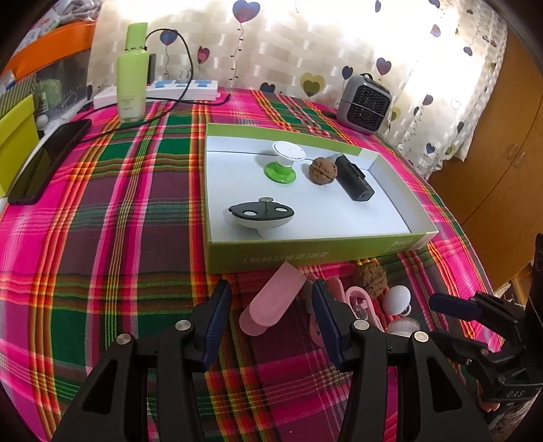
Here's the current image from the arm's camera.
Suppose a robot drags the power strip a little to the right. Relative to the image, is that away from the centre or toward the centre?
toward the centre
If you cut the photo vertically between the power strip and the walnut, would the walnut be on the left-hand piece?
no
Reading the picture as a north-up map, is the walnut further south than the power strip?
yes
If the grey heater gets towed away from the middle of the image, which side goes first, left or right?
right
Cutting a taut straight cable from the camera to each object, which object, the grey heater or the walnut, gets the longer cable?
the grey heater
